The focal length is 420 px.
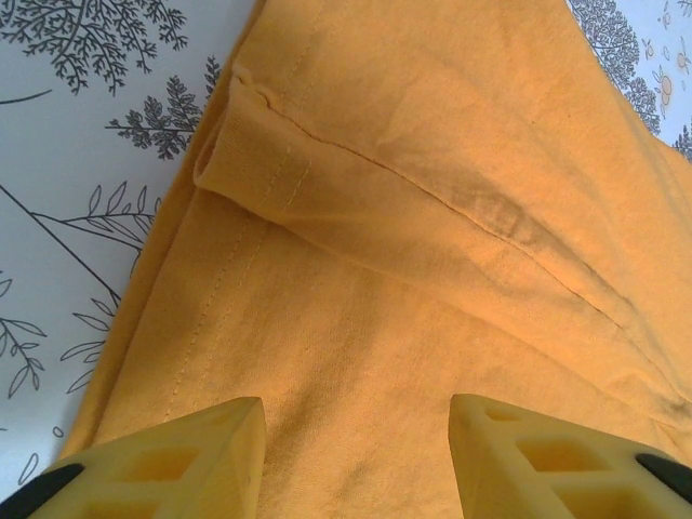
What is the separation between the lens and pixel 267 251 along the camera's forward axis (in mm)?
124

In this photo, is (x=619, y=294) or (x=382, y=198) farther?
(x=619, y=294)

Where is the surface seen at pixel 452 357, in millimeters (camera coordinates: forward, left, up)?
(161, -39, -37)

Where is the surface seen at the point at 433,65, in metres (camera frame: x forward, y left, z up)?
(0.151, -0.030, 0.070)

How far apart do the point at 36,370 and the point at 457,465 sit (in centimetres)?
9.8

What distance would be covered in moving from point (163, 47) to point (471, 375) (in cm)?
15.3

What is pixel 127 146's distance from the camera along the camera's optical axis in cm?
10.6

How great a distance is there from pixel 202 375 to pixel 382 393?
0.061 m

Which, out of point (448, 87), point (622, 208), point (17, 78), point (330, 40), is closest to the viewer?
point (17, 78)

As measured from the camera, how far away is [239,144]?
0.114 m

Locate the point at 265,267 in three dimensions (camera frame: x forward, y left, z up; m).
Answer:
(0.124, 0.025, -0.002)

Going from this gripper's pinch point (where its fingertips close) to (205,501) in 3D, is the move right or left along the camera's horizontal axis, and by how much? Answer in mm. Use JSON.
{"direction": "left", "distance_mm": 22}

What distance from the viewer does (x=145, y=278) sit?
0.354ft

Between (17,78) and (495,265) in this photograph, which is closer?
(17,78)

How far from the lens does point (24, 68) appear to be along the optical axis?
9.5cm

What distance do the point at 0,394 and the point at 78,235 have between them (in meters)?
0.039

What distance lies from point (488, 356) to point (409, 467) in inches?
2.14

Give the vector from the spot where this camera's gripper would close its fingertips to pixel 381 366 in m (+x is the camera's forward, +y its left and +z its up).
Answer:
(0.050, -0.009, -0.002)

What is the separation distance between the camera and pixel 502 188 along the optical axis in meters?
0.170

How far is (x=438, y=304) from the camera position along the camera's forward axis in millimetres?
159

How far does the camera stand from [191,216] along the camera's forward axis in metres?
0.112

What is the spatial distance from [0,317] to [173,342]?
0.122 ft

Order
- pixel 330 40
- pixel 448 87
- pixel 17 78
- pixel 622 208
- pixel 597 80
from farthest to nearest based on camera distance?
pixel 622 208
pixel 597 80
pixel 448 87
pixel 330 40
pixel 17 78

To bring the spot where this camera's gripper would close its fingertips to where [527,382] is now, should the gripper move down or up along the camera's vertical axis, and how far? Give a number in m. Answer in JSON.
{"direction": "down", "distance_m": 0.020}

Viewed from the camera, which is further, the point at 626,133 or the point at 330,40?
the point at 626,133

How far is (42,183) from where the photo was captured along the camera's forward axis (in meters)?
0.097

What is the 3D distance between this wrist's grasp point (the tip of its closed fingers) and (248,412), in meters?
0.025
